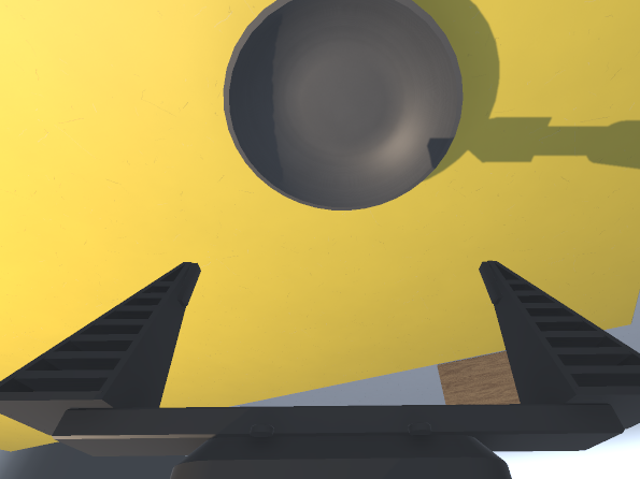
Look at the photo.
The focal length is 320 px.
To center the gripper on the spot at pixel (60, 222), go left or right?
left
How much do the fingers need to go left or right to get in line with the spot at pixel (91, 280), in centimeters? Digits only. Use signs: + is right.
-26.0
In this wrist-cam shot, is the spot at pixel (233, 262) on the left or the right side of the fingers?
left
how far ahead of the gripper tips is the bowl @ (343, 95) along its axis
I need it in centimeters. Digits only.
12.9
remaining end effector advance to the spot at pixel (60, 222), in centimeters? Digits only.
13.2
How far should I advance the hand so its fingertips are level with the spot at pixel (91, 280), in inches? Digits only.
5.2
